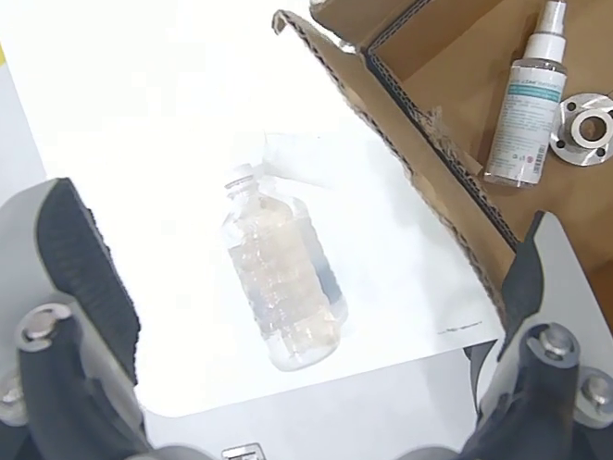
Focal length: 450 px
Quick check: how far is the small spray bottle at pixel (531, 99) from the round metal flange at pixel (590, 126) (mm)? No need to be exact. 60 mm
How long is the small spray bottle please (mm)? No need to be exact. 141 mm
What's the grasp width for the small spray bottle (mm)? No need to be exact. 39 mm
